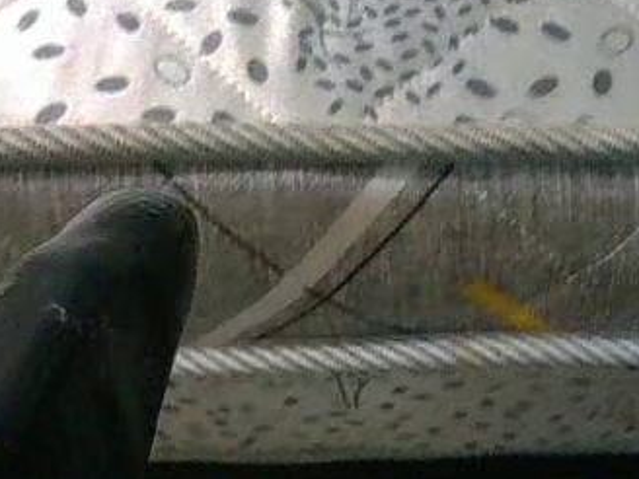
Input: Compared with pixel (115,294), is pixel (55,104) closer to the camera? (yes/no)
Output: no
Input: Pixel (236,269) is how far from the camera, in cm?
Output: 21.9cm
Input: Depth check: is pixel (32,330) in front of pixel (273,271) from the camera's point of view? (yes/no)
Output: yes
Input: What's the distance to pixel (573,96) from the camera position, in cm?
Output: 20.5cm
Input: distance camera pixel (285,10)
Give it in cm.
Output: 22.7cm
Input: Could you work out the distance between pixel (55,104) and pixel (573,96), in cm?
Output: 13.8cm
